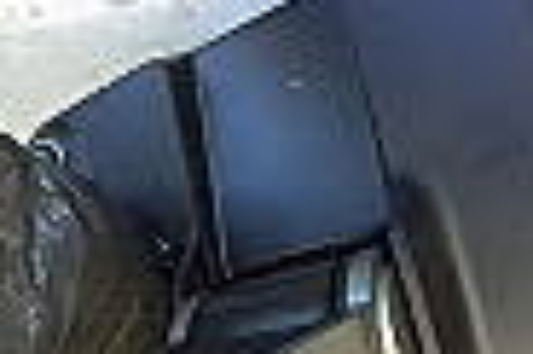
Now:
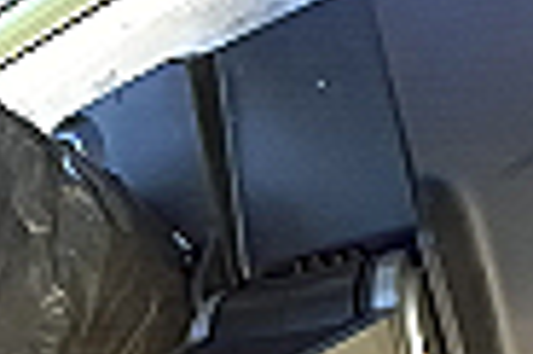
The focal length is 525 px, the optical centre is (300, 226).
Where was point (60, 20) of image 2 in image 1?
out of view
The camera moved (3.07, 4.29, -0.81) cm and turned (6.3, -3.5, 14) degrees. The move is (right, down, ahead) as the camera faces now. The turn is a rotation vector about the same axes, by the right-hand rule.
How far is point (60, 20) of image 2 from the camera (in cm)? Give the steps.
In image 1: out of view, so can't triangulate
Estimated depth ≈ 89.0 cm
